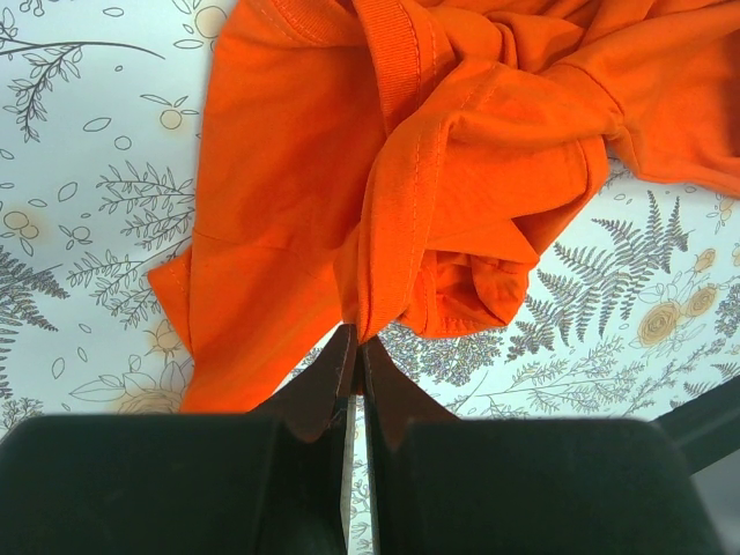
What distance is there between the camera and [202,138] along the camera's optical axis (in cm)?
19.3

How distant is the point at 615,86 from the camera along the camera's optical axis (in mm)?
203

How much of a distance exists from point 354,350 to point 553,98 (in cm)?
13.7

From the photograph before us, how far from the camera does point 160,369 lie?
0.788 ft

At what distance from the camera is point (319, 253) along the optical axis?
21.4 centimetres

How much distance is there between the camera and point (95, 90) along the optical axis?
7.06 inches

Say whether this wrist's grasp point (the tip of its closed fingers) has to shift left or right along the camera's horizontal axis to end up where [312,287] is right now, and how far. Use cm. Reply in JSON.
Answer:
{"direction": "left", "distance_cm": 2.2}

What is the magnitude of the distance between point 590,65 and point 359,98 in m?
0.10

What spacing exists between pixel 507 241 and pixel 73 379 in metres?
0.23

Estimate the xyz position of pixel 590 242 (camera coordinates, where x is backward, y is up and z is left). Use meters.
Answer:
(-0.293, 0.026, -0.149)

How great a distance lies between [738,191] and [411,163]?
26.7cm

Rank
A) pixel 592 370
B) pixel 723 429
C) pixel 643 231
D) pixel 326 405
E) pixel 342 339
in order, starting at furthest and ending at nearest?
pixel 723 429
pixel 592 370
pixel 643 231
pixel 342 339
pixel 326 405

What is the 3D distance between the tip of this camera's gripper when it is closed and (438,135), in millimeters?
69

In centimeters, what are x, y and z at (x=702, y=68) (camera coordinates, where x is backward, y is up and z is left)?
(-25.4, 12.1, -19.3)

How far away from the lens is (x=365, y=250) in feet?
0.44

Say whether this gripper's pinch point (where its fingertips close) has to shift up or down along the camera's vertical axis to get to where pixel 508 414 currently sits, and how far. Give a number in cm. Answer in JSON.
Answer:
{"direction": "down", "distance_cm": 8.2}

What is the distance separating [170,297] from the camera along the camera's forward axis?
0.22 metres

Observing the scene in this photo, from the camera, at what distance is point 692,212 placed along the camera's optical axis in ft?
1.01

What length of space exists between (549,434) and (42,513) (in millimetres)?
34

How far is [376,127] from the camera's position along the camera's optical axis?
0.20 metres

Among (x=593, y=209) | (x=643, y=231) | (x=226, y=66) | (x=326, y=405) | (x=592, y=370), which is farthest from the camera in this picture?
(x=592, y=370)

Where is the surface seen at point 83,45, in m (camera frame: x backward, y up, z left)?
(-0.172, 0.091, 0.107)

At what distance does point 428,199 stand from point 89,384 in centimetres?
20.1

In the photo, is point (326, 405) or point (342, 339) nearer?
point (326, 405)

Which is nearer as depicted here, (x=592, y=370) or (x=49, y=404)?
(x=49, y=404)

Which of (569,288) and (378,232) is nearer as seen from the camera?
(378,232)

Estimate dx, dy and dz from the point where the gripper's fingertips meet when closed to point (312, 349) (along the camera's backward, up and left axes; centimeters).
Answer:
(-10.7, -2.0, 2.6)
